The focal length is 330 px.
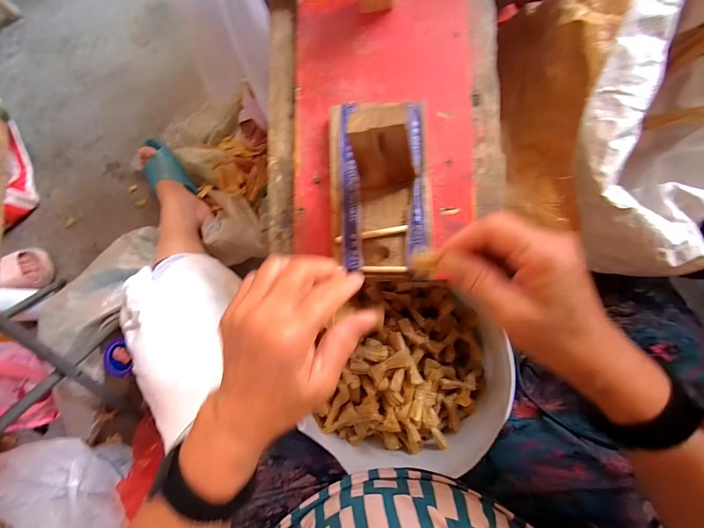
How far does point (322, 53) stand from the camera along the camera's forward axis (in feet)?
1.102

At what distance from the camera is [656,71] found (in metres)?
0.274

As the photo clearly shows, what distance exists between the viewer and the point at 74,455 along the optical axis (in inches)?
22.37

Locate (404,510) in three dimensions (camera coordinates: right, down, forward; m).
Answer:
(0.048, 0.228, 0.307)

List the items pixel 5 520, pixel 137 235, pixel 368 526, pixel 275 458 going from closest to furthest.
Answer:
1. pixel 368 526
2. pixel 275 458
3. pixel 5 520
4. pixel 137 235

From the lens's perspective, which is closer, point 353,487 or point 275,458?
point 353,487

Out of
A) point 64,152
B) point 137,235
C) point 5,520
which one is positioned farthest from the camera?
point 64,152

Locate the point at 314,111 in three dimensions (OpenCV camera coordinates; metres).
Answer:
(-0.037, -0.150, 0.328)

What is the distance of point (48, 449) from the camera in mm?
569

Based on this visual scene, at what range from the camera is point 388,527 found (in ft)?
0.962

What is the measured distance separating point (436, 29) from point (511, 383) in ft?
1.276

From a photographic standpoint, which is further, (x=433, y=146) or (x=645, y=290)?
(x=645, y=290)

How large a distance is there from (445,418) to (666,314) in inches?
11.60

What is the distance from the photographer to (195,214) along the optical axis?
2.377 feet

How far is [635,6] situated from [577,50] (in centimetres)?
7.1

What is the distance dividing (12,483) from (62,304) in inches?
11.61

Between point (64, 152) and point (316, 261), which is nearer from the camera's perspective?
point (316, 261)

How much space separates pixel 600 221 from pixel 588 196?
0.024 metres

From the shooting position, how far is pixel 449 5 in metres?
0.323

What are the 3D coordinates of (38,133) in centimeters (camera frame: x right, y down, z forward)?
(-83.5, -34.8, 88.5)

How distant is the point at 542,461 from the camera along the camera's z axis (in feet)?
1.162

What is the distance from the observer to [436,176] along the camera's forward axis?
30.9cm

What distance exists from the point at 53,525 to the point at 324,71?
2.508ft
